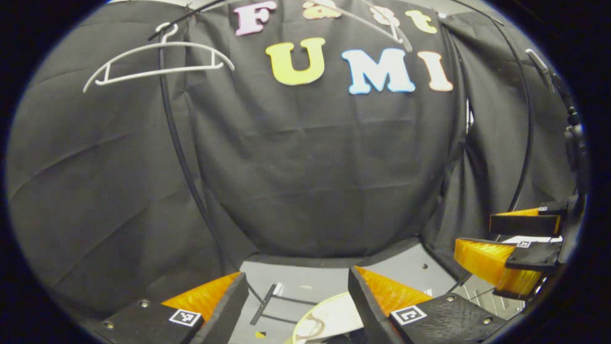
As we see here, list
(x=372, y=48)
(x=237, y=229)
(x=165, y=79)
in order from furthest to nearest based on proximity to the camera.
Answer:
1. (x=237, y=229)
2. (x=372, y=48)
3. (x=165, y=79)

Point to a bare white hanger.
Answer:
[161, 64]

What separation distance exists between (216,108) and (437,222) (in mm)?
1421

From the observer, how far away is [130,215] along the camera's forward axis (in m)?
0.568

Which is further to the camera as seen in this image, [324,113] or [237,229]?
[237,229]

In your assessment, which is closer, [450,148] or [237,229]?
[450,148]

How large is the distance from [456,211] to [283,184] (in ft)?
3.313

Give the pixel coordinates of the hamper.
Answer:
(333, 322)

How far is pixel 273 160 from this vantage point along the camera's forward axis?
3.219 ft

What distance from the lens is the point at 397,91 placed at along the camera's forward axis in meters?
0.844

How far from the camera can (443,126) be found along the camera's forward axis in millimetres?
863

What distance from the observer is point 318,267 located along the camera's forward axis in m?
1.017

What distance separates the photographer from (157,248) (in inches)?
26.27

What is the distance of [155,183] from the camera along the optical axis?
0.713 metres

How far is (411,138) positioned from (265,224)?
0.970m

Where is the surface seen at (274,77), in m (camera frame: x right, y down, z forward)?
(-0.152, -0.557, 0.900)

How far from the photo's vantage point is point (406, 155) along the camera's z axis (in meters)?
0.919

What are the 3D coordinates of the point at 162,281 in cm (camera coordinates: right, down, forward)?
(-71.1, 62.6, 63.6)

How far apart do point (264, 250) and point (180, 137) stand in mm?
925
